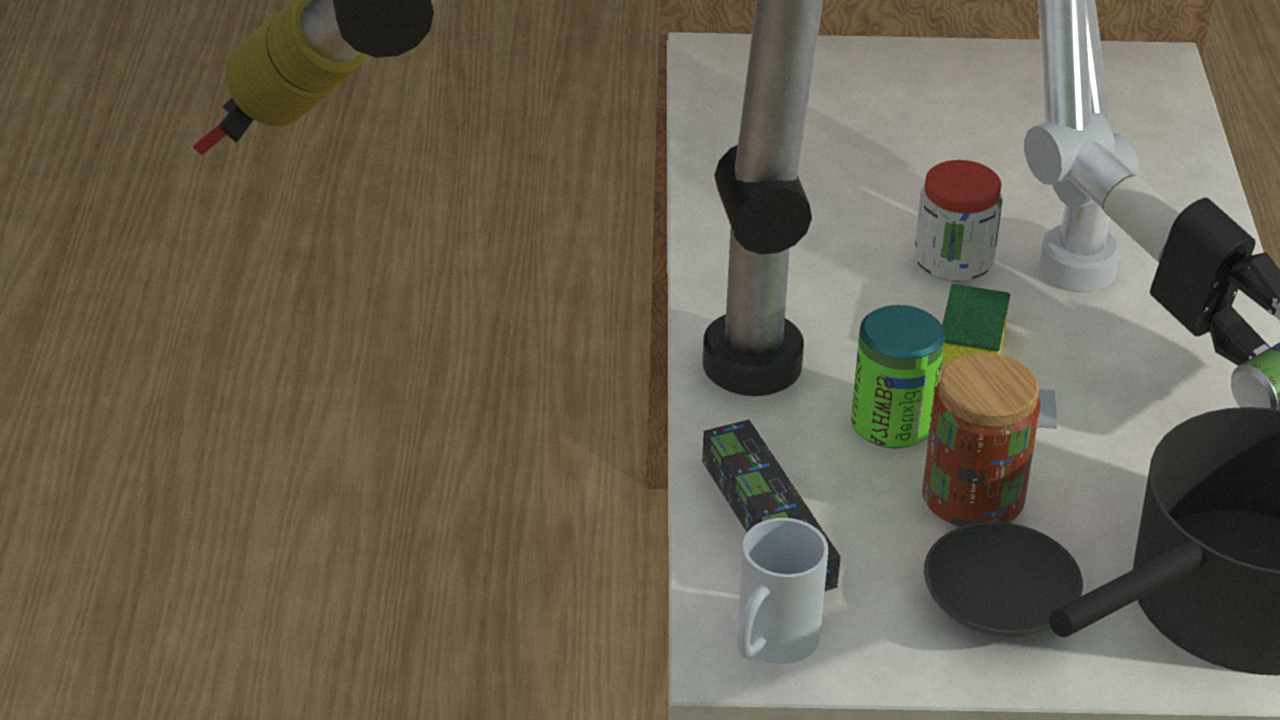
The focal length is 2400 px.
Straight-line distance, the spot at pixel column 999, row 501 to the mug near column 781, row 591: 0.25 meters.
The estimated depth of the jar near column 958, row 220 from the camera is 2.26 meters.
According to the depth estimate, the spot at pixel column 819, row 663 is 1.92 meters from the camera.
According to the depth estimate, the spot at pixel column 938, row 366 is 2.08 meters from the camera.
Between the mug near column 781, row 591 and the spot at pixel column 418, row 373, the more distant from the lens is the spot at pixel column 418, row 373.
